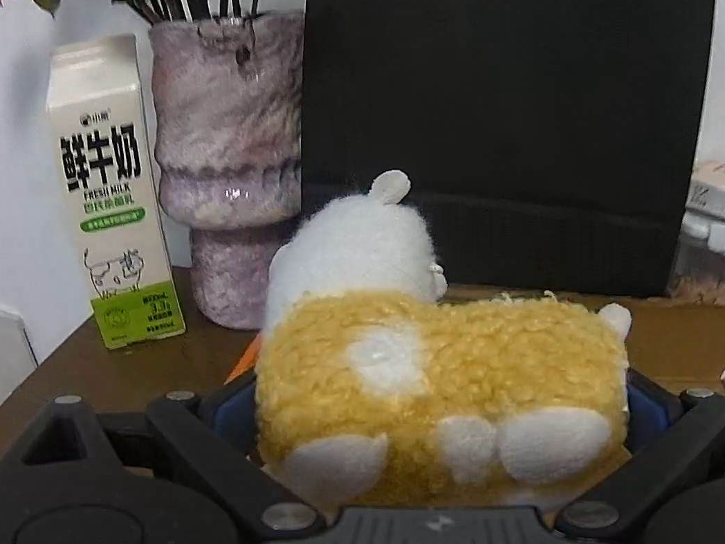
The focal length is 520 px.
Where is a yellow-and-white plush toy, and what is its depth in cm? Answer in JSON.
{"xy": [392, 397], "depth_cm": 10.1}
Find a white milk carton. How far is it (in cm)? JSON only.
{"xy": [96, 113], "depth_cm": 28.4}
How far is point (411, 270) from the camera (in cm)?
14.5
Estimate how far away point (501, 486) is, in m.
0.10
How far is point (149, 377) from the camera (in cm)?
32.4
